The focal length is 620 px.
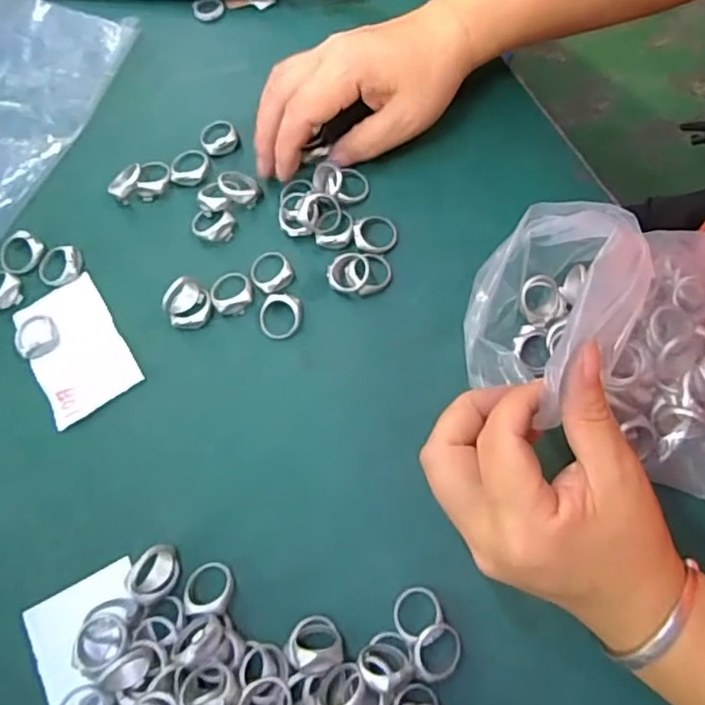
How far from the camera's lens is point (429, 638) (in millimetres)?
292

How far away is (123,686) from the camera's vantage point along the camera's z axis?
303mm

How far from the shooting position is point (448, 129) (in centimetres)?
36.8

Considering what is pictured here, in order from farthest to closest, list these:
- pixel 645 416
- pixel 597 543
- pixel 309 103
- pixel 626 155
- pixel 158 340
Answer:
pixel 626 155 > pixel 158 340 > pixel 309 103 > pixel 645 416 > pixel 597 543

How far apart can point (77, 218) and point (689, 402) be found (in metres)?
0.360

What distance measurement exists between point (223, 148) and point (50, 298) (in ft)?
0.434

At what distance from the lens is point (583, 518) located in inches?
8.93

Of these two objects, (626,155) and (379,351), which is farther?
(626,155)

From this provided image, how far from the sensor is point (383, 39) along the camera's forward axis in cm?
32.1

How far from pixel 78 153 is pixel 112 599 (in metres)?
0.259

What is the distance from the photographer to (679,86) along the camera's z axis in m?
1.130

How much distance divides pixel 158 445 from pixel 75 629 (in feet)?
0.287

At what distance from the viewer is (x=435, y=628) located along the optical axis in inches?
11.60

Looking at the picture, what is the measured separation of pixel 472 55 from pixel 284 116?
0.112 metres

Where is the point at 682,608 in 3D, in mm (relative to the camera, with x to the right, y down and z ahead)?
(128, 98, 236)

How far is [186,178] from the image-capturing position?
0.381 metres

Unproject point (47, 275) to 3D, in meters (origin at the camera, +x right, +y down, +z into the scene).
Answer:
(-0.175, -0.047, 0.382)

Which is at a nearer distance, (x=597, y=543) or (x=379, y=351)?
(x=597, y=543)

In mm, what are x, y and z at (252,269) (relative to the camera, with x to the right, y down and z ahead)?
(-56, -50, 364)

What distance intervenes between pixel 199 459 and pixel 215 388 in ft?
0.122

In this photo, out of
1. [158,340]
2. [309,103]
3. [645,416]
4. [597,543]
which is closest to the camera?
[597,543]

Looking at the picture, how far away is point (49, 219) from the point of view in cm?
38.9

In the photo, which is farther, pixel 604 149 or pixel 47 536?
pixel 604 149
